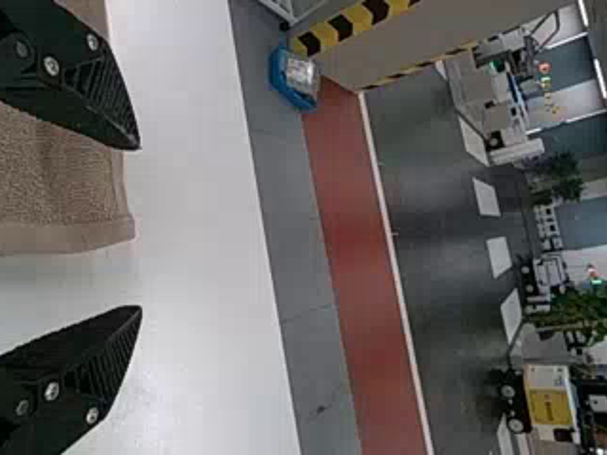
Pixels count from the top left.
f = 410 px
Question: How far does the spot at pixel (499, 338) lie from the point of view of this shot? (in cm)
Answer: around 538.8 cm

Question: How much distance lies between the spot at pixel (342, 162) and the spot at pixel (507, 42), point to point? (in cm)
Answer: around 816.0 cm

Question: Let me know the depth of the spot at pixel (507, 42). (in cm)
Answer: around 867.2 cm

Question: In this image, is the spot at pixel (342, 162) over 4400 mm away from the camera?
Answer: nope

